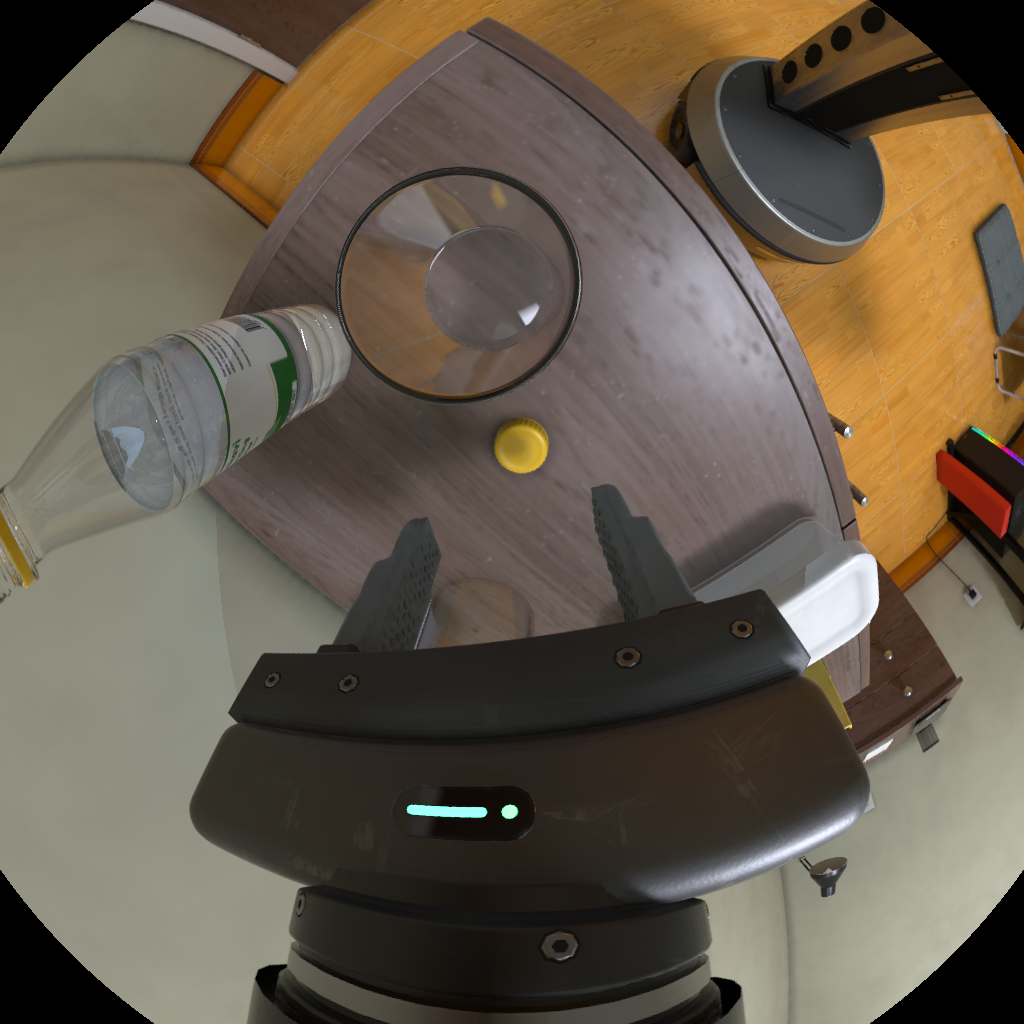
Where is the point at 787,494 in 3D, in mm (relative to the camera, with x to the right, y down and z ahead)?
(200, -13, 222)

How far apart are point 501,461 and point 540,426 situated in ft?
0.10

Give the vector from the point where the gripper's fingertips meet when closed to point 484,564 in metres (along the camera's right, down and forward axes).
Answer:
(-0.021, 0.035, 0.126)

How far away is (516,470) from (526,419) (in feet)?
0.10

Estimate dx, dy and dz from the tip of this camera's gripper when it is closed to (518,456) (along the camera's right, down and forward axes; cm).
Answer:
(0.4, -3.6, 6.2)

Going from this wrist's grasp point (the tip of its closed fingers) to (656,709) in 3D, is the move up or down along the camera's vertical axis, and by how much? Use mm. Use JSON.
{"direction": "down", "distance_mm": 24}

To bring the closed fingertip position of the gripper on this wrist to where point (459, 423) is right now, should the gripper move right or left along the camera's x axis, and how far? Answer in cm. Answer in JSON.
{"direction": "left", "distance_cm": 3.2}

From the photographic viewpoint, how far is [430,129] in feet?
0.40

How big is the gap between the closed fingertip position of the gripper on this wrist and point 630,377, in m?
0.11

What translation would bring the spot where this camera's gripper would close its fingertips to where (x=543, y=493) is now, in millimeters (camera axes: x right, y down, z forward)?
(20, -16, 88)

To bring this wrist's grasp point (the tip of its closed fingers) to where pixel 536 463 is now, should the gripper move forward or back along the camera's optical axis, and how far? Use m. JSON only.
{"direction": "forward", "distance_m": 0.063}

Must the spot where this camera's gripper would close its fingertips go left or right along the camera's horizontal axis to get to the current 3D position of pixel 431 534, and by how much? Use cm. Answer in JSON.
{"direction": "left", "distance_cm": 3.3}

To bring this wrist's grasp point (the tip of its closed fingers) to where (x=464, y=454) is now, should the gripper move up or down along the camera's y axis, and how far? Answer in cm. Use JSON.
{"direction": "up", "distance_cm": 4.0}

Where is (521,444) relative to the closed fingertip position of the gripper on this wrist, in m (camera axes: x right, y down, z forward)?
(0.005, -0.043, 0.058)

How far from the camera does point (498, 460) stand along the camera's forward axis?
0.22 meters

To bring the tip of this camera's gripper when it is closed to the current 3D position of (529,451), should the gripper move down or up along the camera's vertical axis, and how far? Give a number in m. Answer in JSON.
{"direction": "up", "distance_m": 0.039}

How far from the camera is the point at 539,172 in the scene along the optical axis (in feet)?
0.45

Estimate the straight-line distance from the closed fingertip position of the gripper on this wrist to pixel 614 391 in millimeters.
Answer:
105

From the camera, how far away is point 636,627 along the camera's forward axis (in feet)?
0.20

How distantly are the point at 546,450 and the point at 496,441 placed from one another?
29mm
